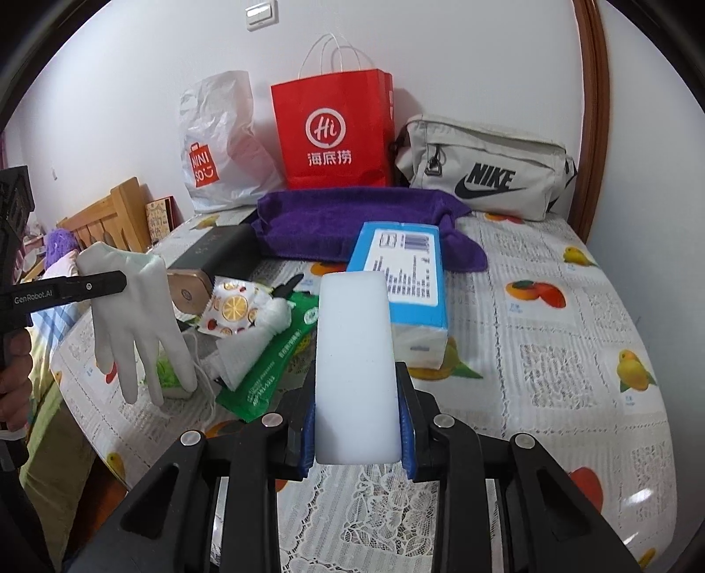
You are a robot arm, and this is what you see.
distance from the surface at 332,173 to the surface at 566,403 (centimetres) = 54.6
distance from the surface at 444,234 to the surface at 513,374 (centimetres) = 18.9
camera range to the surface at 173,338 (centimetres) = 17.5
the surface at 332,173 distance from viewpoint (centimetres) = 51.8
